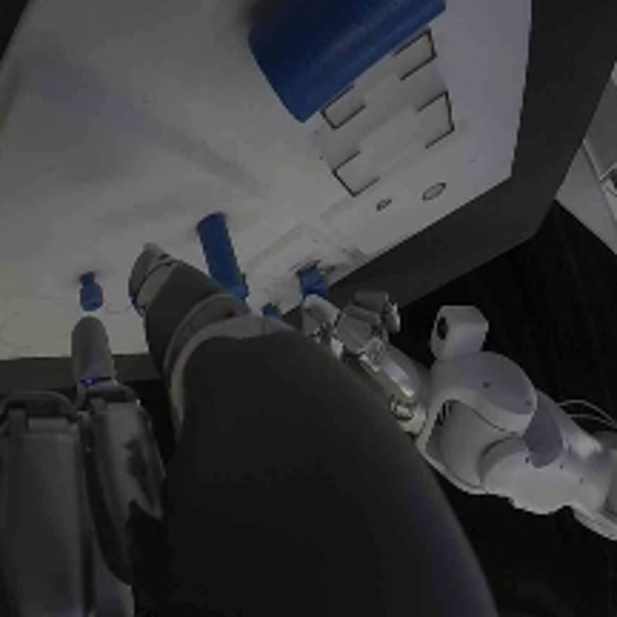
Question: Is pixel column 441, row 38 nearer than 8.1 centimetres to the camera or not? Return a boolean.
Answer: false

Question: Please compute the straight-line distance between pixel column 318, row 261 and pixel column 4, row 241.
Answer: approximately 26.2 centimetres

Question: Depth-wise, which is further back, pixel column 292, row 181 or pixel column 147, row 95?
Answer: pixel column 292, row 181

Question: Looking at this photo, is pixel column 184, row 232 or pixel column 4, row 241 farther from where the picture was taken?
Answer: pixel column 184, row 232

